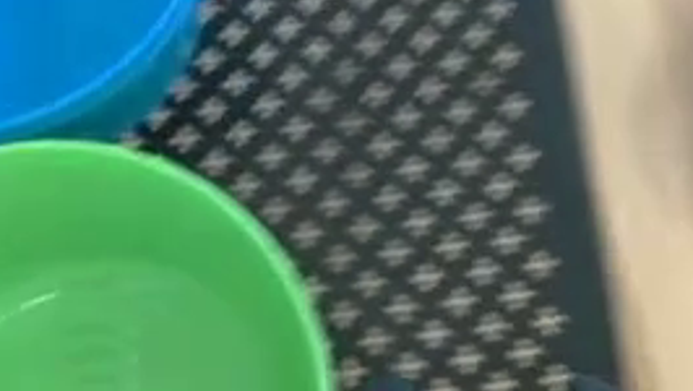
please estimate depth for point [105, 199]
7.8 inches

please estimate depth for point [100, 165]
7.5 inches

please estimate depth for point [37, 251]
8.3 inches

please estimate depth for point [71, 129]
8.1 inches

